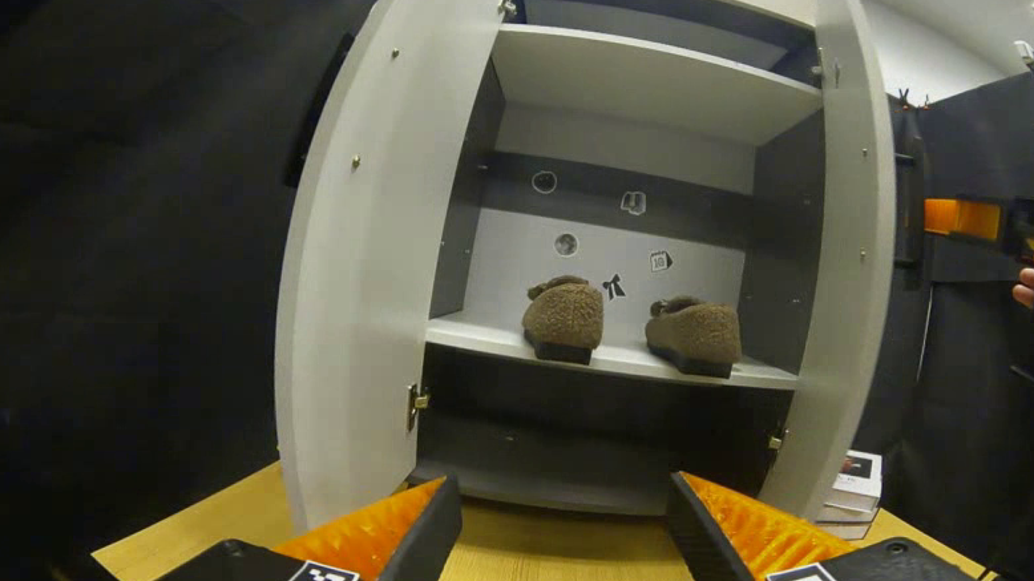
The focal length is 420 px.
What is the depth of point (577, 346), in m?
0.410
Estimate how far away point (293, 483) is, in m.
0.215
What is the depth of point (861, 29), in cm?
35.3
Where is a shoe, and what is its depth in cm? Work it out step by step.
Position in the image: (562, 315)
Edge pixels: (525, 313), (603, 323)
Size in the image = √((603 - 525)² + (323 - 313)²) = 79 px
True size ≈ 8.3 cm
Distance from the camera = focal length × true size / size in the image = 420 × 8.3 / 79 = 44.1 cm
